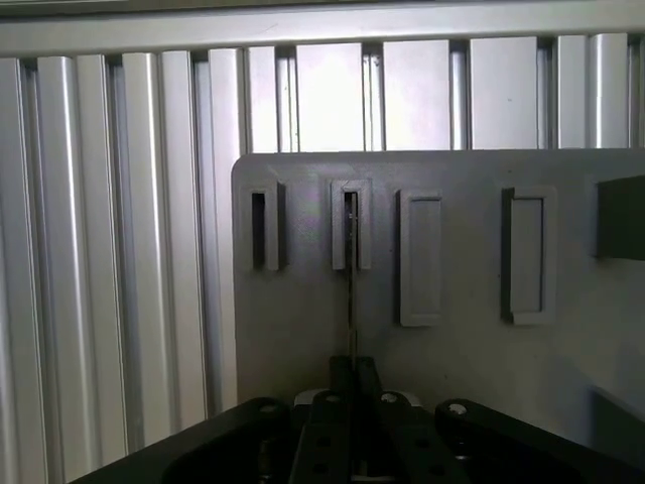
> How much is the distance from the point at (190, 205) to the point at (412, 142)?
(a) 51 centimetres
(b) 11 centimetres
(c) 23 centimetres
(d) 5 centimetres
b
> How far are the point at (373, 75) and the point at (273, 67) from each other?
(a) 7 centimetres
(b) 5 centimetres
b
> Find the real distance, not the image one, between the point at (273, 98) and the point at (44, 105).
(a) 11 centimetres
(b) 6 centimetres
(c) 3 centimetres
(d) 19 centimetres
a
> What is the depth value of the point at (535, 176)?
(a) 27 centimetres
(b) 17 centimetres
b
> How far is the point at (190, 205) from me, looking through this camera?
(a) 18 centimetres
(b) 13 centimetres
a
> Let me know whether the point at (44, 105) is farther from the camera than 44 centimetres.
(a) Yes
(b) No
b
